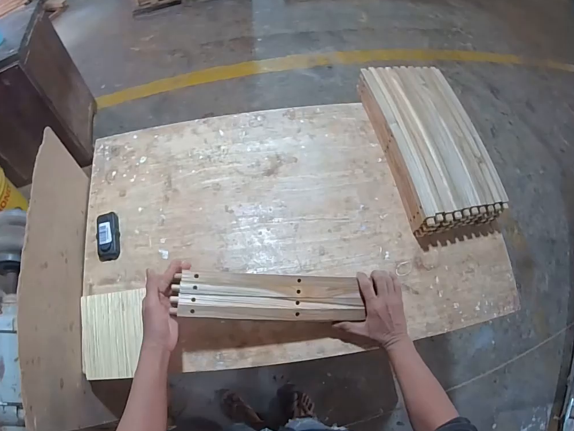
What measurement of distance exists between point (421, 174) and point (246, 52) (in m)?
1.85

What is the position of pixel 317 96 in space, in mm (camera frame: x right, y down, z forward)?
(197, -683, 1963)

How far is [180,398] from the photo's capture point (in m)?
1.25

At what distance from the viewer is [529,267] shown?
1.62 m

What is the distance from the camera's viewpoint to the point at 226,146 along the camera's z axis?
32.40 inches

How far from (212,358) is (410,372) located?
1.177 feet

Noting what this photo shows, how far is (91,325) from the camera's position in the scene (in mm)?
616

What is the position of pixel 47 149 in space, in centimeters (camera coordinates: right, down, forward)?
(-45.6, -13.8, 56.2)

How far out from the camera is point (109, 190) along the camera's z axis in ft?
2.48

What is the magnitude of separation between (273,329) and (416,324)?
0.30 meters

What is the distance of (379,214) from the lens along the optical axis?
77.2 cm

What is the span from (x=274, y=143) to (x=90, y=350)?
0.62 m

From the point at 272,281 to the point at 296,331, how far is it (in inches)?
4.44

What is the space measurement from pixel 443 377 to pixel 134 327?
1466 millimetres

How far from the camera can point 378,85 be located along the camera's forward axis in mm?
834

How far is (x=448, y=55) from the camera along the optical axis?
227.5cm

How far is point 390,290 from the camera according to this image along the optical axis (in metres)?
0.63

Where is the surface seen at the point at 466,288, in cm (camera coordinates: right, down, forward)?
(40.8, 15.0, 70.4)
